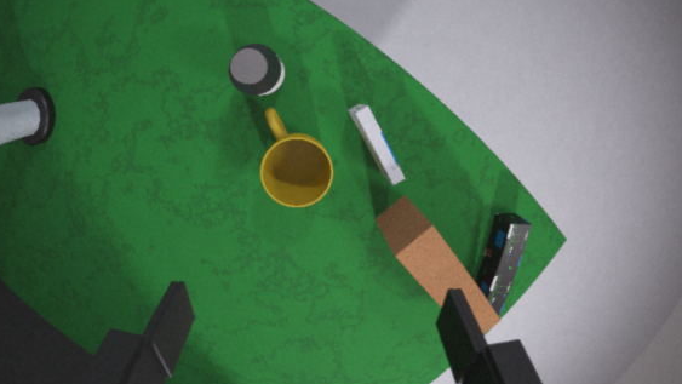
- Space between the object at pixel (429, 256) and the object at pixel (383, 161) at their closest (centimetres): 4
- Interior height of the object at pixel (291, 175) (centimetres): 6
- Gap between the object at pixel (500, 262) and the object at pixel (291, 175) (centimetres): 27
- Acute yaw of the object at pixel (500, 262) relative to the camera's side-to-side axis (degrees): 85
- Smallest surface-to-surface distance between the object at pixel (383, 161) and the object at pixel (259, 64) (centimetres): 8
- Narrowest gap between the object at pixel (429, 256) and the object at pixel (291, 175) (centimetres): 9
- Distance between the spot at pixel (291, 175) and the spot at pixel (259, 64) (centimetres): 17
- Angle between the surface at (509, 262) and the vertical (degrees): 90
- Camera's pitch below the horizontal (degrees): 71
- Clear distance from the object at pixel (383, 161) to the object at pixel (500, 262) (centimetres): 19
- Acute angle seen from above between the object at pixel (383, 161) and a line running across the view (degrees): 61
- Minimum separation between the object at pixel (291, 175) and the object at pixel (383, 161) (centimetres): 5
